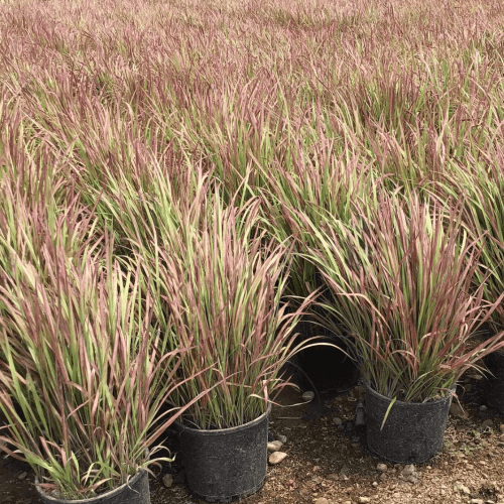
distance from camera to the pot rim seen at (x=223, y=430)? Around 2.60 metres.
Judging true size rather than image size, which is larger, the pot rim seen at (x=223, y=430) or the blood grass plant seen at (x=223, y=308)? The blood grass plant.
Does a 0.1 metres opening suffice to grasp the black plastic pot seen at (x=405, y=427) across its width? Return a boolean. False
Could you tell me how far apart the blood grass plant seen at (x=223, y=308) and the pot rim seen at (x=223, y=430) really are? Around 0.35 metres.
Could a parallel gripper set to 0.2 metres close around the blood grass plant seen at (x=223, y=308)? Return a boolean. False
